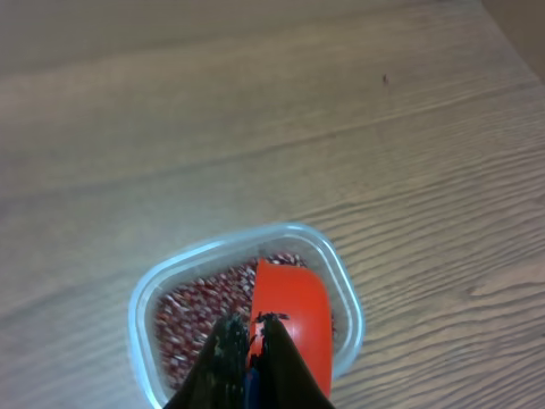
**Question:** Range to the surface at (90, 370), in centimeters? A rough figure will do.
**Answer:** ~29 centimeters

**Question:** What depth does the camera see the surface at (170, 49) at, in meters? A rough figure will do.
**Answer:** ~0.42 meters

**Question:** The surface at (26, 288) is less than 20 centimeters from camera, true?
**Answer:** no

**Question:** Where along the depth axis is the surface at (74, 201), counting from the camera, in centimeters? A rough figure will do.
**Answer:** ~34 centimeters

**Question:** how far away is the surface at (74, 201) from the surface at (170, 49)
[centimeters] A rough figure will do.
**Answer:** ~21 centimeters

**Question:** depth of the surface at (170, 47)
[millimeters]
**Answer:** ~425 millimeters

